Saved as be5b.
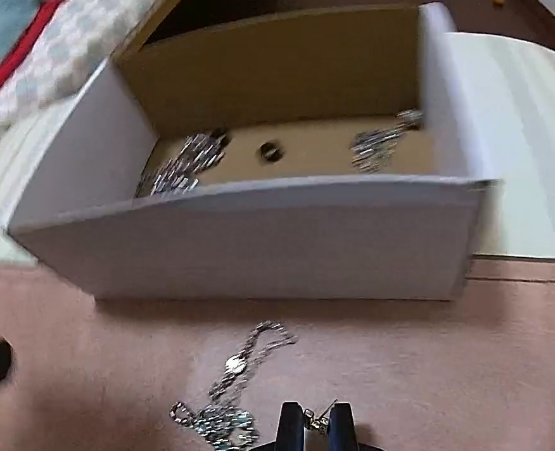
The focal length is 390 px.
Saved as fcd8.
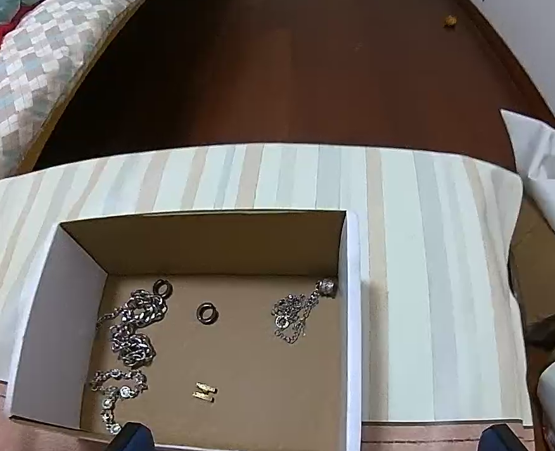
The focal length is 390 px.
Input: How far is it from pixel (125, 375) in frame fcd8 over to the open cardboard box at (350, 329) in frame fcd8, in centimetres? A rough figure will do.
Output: They're about 16 cm apart.
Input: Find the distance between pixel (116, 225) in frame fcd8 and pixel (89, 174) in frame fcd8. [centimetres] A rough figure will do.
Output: About 16 cm apart.
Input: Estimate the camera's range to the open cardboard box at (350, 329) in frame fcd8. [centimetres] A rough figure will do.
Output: I'd say 16 cm.
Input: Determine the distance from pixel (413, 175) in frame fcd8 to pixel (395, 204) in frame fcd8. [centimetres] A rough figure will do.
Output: My estimate is 4 cm.
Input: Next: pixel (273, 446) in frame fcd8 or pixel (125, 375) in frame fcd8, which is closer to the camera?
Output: Pretty sure it's pixel (273, 446) in frame fcd8.
